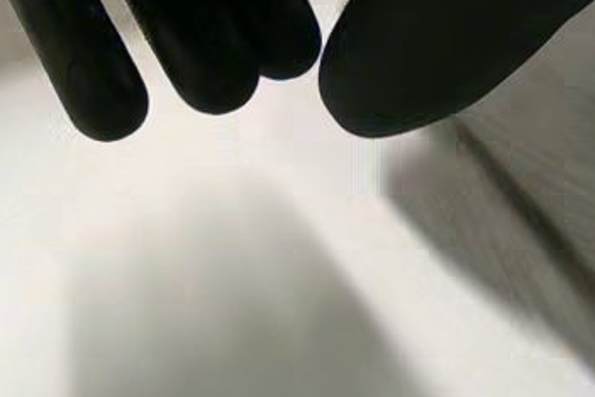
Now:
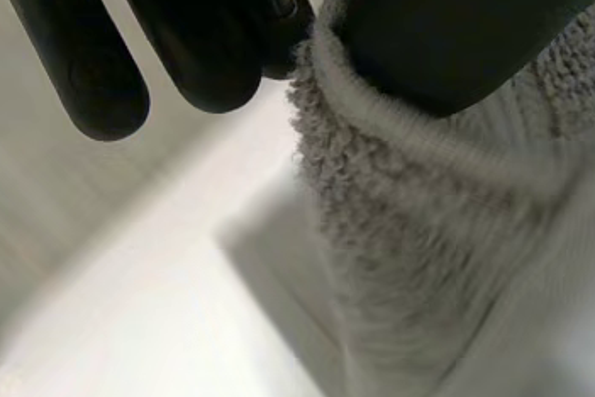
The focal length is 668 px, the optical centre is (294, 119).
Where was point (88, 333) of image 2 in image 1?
out of view
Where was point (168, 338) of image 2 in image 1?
out of view
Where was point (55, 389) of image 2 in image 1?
out of view
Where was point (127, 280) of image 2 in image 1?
out of view
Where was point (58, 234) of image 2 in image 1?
out of view
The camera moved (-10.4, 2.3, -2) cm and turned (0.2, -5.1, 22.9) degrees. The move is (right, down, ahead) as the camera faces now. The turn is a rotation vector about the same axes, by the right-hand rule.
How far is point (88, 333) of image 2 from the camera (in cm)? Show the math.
Same point in image 1: out of view, so can't triangulate
Depth by eye ≈ 50.6 cm
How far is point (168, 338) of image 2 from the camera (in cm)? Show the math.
Same point in image 1: out of view, so can't triangulate
Depth by eye ≈ 41.3 cm
